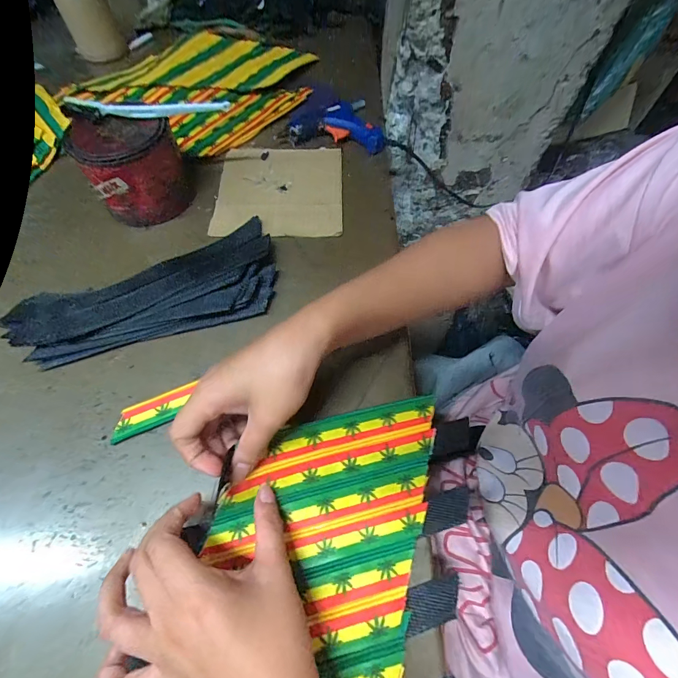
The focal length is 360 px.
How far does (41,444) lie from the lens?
298 millimetres

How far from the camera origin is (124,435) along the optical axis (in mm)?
298

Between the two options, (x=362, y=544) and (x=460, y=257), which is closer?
(x=362, y=544)

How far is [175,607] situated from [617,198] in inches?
14.17

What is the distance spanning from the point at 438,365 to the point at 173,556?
1.192ft

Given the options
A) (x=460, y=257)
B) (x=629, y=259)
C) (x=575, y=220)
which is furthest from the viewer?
(x=460, y=257)

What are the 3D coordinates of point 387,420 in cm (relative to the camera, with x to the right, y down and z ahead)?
(4.1, 6.9, 30.1)

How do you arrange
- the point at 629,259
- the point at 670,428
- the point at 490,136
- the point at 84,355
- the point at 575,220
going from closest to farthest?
the point at 670,428, the point at 629,259, the point at 575,220, the point at 84,355, the point at 490,136

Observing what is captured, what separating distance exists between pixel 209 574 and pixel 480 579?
0.259 meters

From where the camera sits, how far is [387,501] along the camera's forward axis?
27.6cm

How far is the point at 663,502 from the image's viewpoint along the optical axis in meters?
0.174

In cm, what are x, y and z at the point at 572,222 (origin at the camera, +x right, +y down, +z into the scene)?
(16.6, -8.3, 25.3)

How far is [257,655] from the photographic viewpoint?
18.3 cm

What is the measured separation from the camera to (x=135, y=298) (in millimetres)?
344

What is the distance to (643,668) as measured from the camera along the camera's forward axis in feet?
0.526

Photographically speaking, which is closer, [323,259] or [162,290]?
[162,290]

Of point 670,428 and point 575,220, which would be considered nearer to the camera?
point 670,428

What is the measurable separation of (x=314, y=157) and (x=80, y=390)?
15.01 inches

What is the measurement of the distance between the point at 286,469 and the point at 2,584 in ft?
0.685

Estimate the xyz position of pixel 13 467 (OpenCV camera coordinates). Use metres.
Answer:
(-0.265, 0.105, 0.290)

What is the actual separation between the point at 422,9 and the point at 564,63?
0.162 m

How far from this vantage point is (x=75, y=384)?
0.321 meters

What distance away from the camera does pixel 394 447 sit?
295 millimetres
